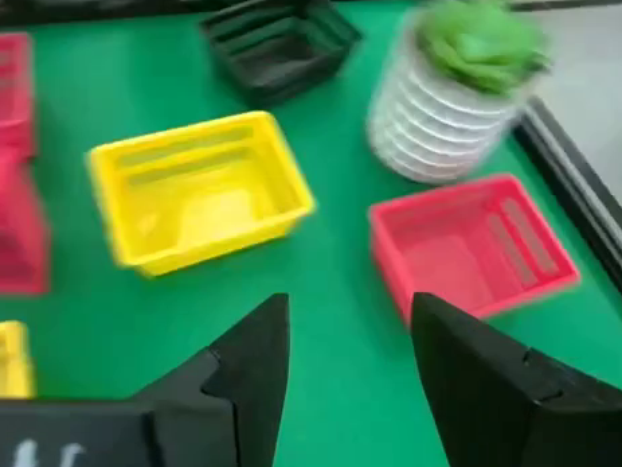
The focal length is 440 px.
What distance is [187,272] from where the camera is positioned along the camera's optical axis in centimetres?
36.3

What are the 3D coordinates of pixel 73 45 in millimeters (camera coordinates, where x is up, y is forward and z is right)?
(205, 469, -260)

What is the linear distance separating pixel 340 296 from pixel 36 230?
0.255 metres

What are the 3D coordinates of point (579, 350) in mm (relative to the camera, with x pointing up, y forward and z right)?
(-103, 383, 237)

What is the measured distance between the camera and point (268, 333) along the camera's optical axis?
0.080 metres

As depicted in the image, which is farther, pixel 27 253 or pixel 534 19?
pixel 534 19

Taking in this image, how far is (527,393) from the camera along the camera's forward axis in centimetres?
6.0

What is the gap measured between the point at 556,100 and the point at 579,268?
1619 mm

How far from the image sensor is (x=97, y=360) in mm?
320

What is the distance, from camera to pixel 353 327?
0.362 metres

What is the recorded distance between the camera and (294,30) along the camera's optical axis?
52.4cm

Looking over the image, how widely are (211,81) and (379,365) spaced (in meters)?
0.341

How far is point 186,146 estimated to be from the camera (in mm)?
378

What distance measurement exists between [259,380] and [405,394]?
303 millimetres

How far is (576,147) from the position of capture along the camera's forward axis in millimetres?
1639

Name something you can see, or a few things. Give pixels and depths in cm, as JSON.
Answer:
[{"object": "red perforated plastic basket", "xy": [476, 253], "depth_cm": 41.4}, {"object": "white ribbed plant pot", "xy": [448, 105], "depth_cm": 35.6}]

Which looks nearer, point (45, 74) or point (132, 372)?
point (132, 372)

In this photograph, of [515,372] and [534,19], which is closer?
[515,372]
